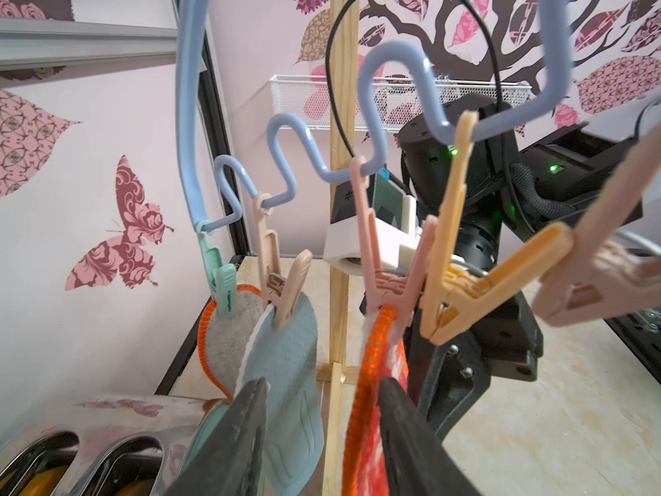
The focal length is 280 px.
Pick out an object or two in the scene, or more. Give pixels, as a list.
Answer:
- hanger [185, 129]

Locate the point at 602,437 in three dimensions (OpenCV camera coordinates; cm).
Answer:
(34.1, 22.2, 37.3)

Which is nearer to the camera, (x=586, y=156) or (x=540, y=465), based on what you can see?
(x=586, y=156)

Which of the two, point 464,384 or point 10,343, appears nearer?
point 464,384

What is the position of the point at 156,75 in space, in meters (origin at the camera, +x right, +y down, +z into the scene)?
(-0.281, -0.261, 0.423)

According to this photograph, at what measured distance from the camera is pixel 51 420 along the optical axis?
0.654 ft

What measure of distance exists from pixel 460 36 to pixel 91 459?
26.65 inches

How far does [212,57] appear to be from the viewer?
0.516 m

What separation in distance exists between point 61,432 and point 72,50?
1.092ft

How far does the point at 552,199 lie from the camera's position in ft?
0.702

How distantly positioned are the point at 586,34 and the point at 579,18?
0.027 meters

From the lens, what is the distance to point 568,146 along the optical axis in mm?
236

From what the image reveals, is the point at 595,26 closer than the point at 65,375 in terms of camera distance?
No

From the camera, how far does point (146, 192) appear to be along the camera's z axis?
1.349ft

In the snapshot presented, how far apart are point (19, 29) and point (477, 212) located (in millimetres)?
417

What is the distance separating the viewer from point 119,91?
1.164 feet

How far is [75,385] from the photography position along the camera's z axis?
31.0 centimetres

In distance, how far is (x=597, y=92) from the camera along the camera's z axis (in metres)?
0.514
